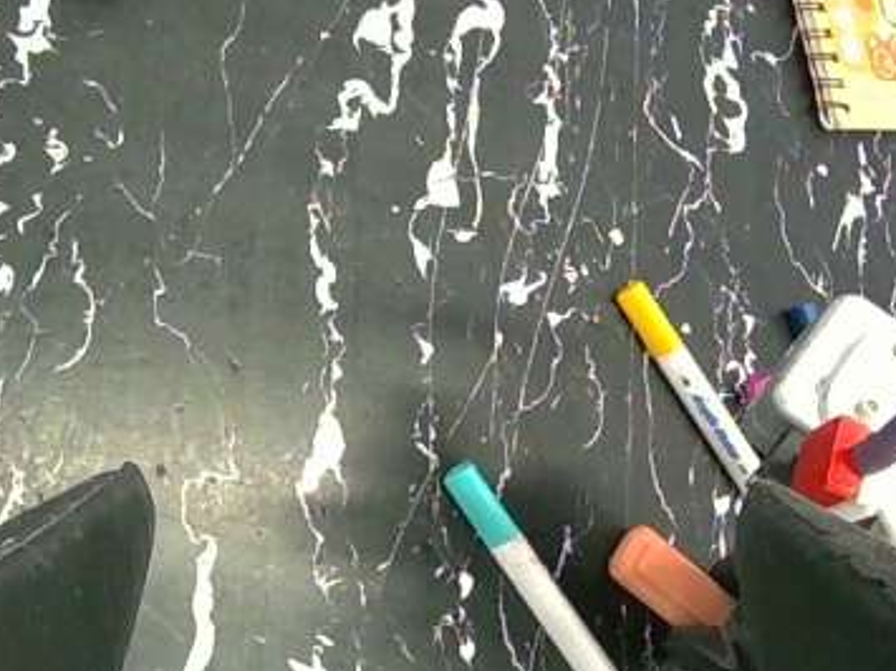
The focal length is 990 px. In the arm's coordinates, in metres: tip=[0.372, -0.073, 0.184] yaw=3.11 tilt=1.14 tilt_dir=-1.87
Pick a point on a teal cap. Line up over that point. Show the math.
Teal cap: at (463, 483)
Going straight down, the gripper lands at: (155, 531)
Offset right in the picture ~ 0.100 m
Offset up in the picture ~ 0.019 m
Picture right, in the arm's axes = (cos(yaw), sin(yaw)) = (cos(3.11), sin(3.11)) = (-1.000, 0.032)
Picture up, in the arm's axes = (-sin(yaw), cos(yaw)) = (-0.032, -1.000)
Move = offset right * picture right + offset up * picture up = 0.100 * (-1.000, 0.032) + 0.019 * (-0.032, -1.000) = (-0.101, -0.016) m
Goal = tip + move = (0.372, -0.073) + (-0.101, -0.016) = (0.271, -0.089) m
Distance to move = sqrt((-0.101)**2 + (-0.016)**2) = 0.102 m
Lined up before the move (within 0.02 m)? 0.102 >= 0.02, so no
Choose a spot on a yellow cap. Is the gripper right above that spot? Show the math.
Yellow cap: at (637, 301)
Going straight down, the gripper lands at: (155, 531)
Offset right in the picture ~ 0.178 m
Offset up in the picture ~ 0.094 m
Picture right, in the arm's axes = (cos(yaw), sin(yaw)) = (cos(3.11), sin(3.11)) = (-1.000, 0.032)
Picture up, in the arm's axes = (-sin(yaw), cos(yaw)) = (-0.032, -1.000)
Move = offset right * picture right + offset up * picture up = 0.178 * (-1.000, 0.032) + 0.094 * (-0.032, -1.000) = (-0.181, -0.088) m
Goal = tip + move = (0.372, -0.073) + (-0.181, -0.088) = (0.191, -0.161) m
Distance to move = sqrt((-0.181)**2 + (-0.088)**2) = 0.201 m
Lined up (within 0.02 m)? 0.201 >= 0.02, so no
